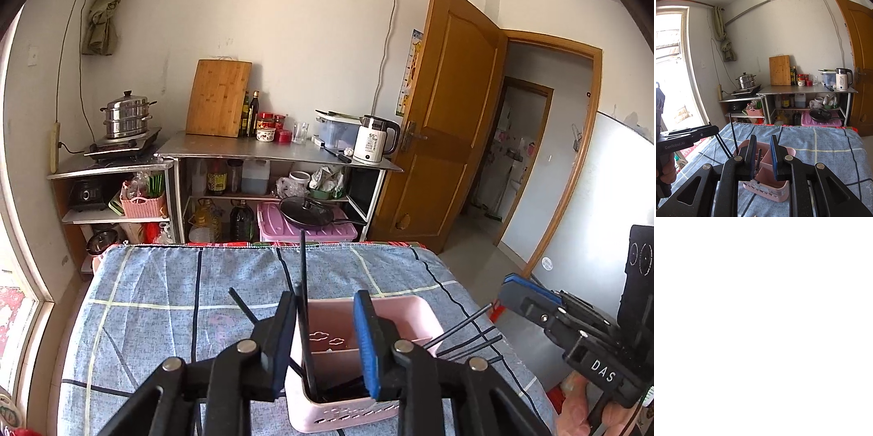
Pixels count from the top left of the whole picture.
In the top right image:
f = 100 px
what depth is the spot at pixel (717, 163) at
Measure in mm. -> 361 millimetres
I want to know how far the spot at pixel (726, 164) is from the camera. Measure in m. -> 0.065 metres
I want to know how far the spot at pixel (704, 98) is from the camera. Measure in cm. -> 123.4 centimetres
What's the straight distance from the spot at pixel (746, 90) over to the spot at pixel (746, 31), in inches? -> 41.0 inches
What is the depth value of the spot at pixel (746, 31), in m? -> 1.336 metres
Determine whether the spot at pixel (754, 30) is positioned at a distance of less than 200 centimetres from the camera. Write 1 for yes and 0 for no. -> 1
